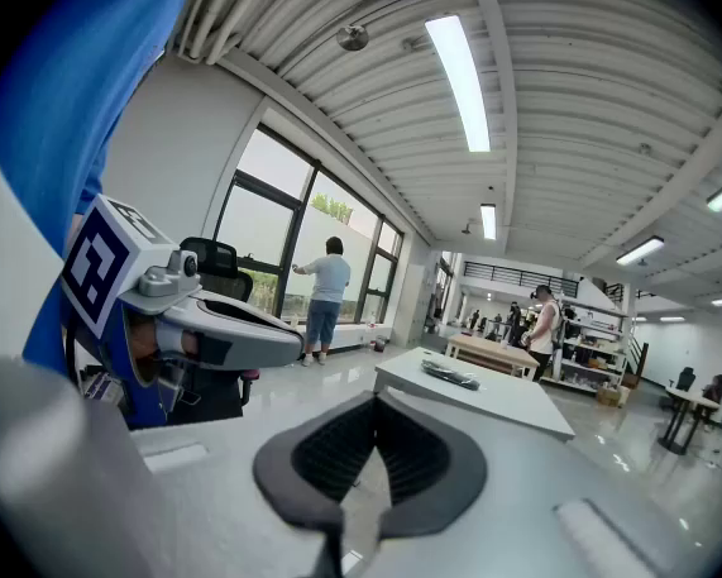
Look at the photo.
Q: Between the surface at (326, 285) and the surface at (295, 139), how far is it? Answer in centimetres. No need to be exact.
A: Straight line: 181 centimetres.
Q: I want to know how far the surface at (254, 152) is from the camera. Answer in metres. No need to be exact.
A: Approximately 1.71 metres.
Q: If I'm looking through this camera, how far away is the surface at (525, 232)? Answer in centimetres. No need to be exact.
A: Roughly 286 centimetres from the viewpoint.
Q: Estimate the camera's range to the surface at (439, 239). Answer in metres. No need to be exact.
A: The depth is 4.92 metres.
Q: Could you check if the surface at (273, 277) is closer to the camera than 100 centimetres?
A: No
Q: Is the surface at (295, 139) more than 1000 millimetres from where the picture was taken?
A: Yes
